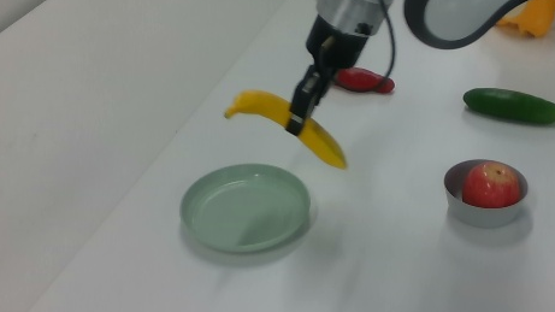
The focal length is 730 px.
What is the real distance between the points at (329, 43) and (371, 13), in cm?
6.8
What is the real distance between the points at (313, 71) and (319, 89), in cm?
3.6
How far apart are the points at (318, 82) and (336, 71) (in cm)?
4.9
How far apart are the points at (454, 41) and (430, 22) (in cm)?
3.8
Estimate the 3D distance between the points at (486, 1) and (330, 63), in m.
0.227
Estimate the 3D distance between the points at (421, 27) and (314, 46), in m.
0.174
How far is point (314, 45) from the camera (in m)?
0.948
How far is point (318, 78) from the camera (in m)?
0.958
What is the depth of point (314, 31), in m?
0.947
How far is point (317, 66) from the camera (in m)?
0.956
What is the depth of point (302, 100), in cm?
96.6
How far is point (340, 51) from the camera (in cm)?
93.8
